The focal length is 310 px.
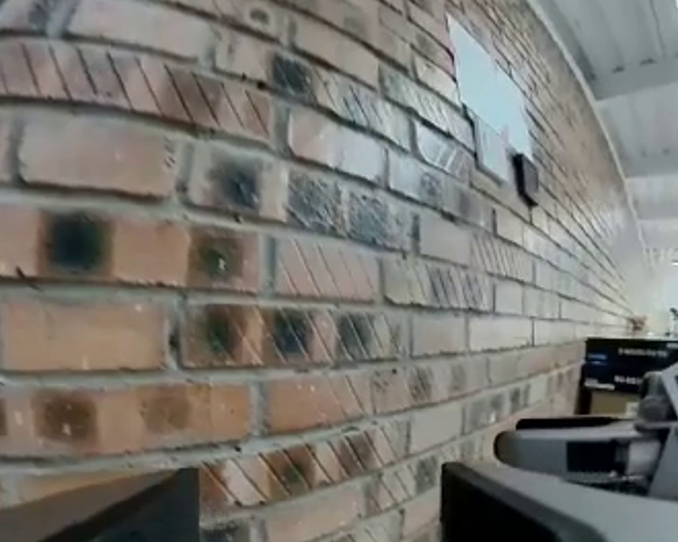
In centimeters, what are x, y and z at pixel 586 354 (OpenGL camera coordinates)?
(79.6, -24.0, -83.2)

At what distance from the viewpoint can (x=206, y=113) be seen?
0.733 feet

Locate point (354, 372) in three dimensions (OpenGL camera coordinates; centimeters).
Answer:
(1.6, -9.7, -28.6)

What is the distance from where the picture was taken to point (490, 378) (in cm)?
44.0

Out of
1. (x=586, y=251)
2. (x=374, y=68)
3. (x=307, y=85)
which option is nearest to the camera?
(x=307, y=85)

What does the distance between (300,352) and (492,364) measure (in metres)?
0.34

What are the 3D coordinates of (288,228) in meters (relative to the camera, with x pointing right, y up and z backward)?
(-0.042, 0.036, -0.259)

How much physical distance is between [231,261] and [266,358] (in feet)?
0.27

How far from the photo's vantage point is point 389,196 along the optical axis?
338 mm

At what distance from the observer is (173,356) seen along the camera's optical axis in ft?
0.63

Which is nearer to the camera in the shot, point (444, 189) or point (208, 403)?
point (208, 403)

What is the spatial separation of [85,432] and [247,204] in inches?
8.01

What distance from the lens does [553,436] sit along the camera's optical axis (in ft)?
0.55

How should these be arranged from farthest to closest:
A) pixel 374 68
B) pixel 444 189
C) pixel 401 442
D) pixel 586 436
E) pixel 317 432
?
pixel 444 189, pixel 374 68, pixel 401 442, pixel 317 432, pixel 586 436

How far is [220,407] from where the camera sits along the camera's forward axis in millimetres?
207

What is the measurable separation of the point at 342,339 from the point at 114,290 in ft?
0.63

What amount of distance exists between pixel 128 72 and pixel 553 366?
34.45 inches

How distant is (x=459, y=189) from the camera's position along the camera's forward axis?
1.390ft

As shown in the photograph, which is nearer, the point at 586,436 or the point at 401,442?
the point at 586,436

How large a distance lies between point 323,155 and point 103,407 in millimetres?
274

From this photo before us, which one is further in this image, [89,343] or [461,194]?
[461,194]

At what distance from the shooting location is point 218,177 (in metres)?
0.23

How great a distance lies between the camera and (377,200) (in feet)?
1.06
